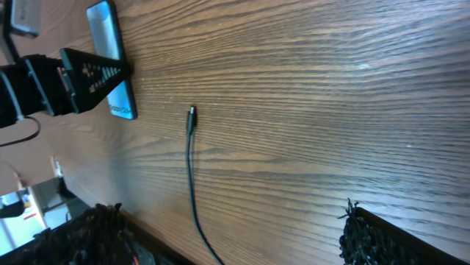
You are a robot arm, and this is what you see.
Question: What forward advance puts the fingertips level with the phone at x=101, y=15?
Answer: Approx. 27.9 centimeters.

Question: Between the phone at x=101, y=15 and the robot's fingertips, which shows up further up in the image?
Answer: The phone at x=101, y=15.

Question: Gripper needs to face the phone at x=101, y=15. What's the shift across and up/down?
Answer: Left: 17.8 centimeters, up: 8.0 centimeters.

